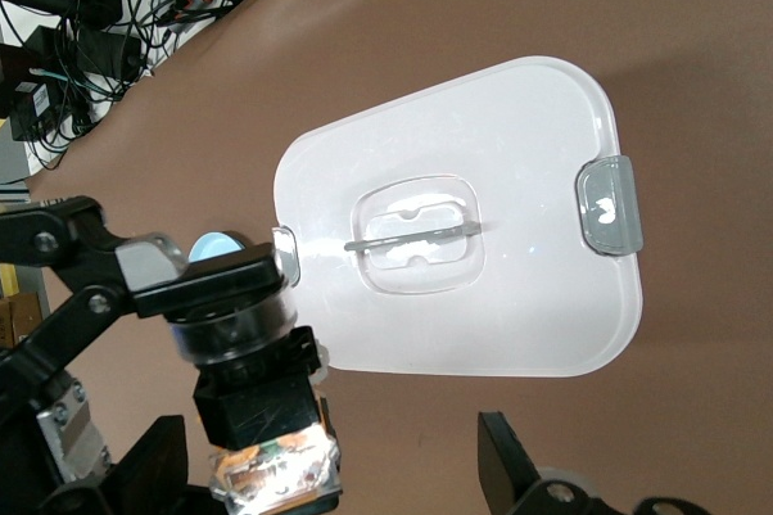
Tell me the horizontal and vertical moves to align the end effector with the tiny black-bodied orange switch at pixel (275, 471).
1) left by 2.4 centimetres, then up by 3.3 centimetres
2) right by 2.4 centimetres, then down by 3.3 centimetres
3) left by 2.4 centimetres, then down by 3.3 centimetres
4) right by 2.4 centimetres, then up by 3.3 centimetres
3) left by 2.4 centimetres, then down by 3.3 centimetres
How far forward must the end effector still travel before its fingertips come level with the tiny black-bodied orange switch at pixel (275, 471)?
1) 5.0 centimetres
2) 1.3 centimetres
3) 2.6 centimetres
3) 2.6 centimetres
